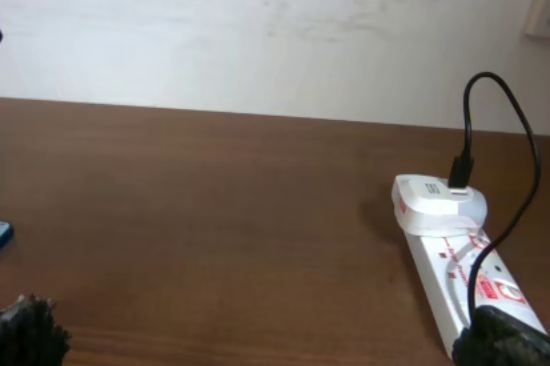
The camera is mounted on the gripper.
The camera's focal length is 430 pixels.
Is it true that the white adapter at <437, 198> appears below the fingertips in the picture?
No
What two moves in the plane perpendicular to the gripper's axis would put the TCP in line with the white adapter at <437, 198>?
Right: 5.5 in, down: 4.0 in
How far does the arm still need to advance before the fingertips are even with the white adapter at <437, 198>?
9.4 in
